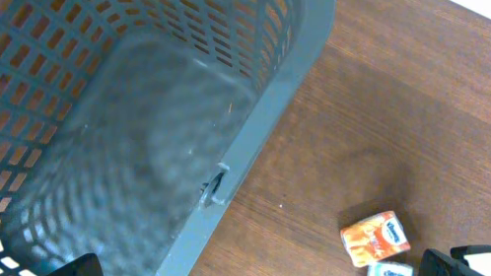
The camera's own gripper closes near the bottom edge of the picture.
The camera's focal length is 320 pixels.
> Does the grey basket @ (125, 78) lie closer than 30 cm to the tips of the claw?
no
